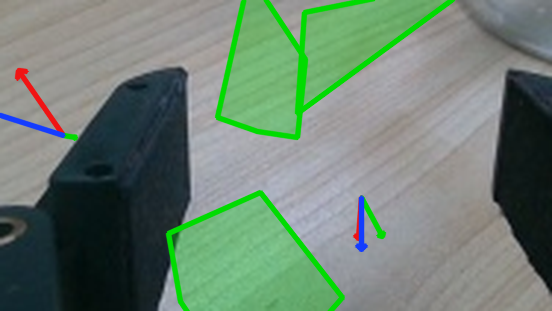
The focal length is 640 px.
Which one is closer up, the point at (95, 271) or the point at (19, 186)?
the point at (95, 271)
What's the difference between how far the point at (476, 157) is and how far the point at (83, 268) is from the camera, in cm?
16.1 cm
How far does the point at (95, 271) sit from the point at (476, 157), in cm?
18.7 cm
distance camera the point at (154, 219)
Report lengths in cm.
8.3 cm
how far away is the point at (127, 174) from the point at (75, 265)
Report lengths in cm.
1.2 cm
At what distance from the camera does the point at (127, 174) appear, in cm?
7.3 cm
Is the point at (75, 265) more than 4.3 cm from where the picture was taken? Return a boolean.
true
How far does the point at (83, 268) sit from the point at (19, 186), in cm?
13.7 cm
